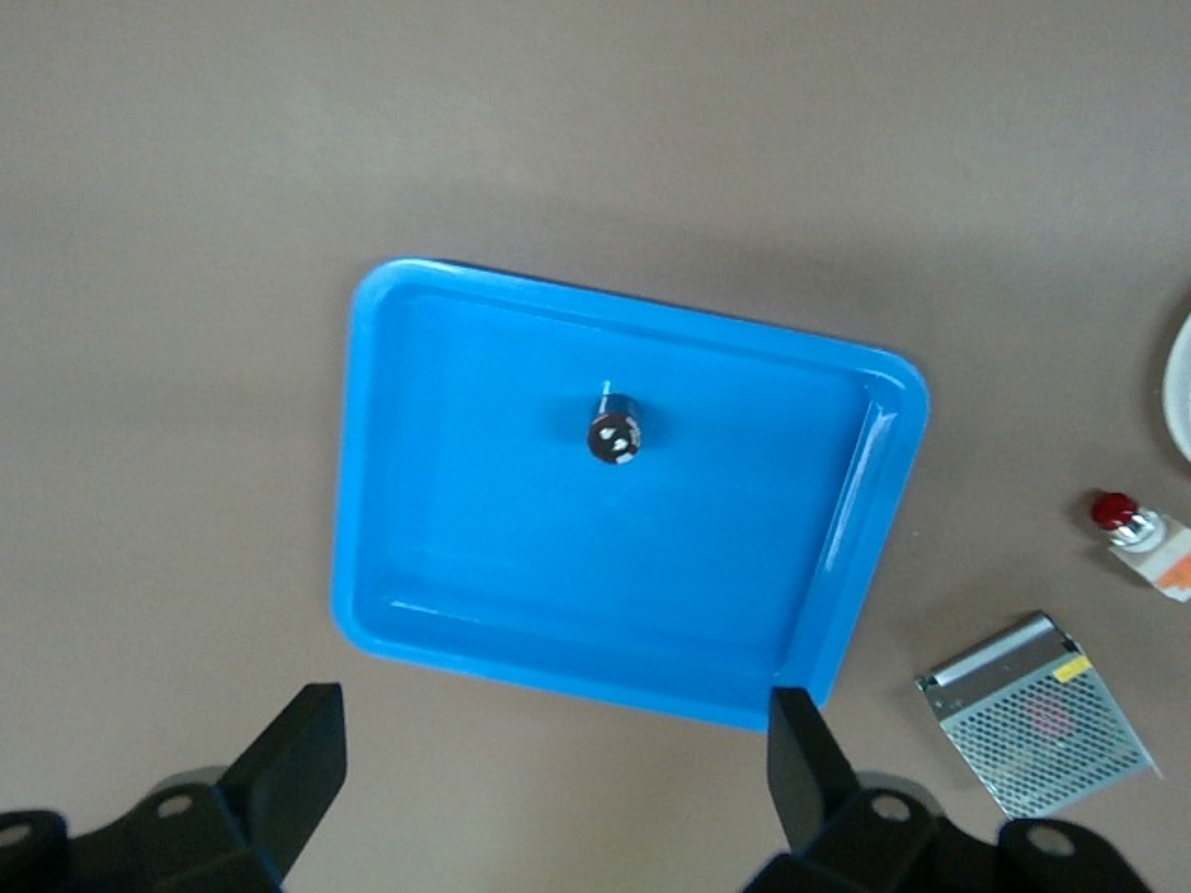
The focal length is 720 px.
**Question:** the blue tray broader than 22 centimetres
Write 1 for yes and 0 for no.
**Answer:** 1

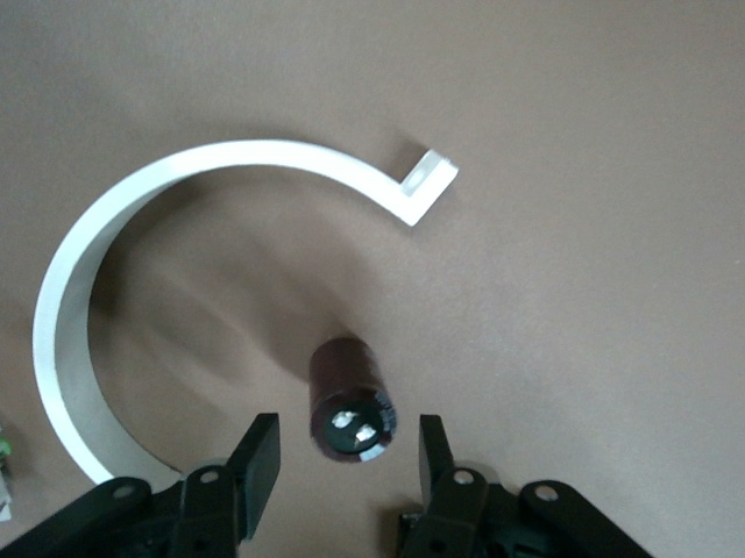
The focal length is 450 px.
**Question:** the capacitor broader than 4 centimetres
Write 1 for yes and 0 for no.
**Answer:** 0

